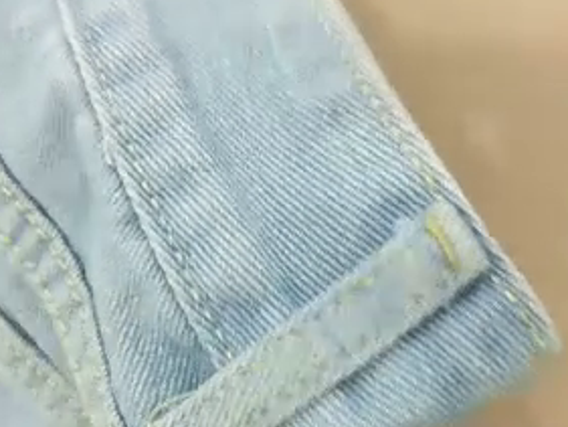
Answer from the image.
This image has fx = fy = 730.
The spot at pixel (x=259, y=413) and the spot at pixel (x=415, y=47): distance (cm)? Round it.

11 cm

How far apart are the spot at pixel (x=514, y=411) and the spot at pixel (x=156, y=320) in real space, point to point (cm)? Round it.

11 cm

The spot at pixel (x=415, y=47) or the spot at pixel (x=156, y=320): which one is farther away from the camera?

the spot at pixel (x=415, y=47)

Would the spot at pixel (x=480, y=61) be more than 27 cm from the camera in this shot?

nope

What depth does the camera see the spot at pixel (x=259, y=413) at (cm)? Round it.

11 cm

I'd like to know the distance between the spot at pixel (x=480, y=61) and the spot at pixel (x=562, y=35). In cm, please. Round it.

2 cm

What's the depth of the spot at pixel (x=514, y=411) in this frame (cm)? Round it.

18 cm

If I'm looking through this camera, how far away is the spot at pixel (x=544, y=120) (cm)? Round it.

17 cm

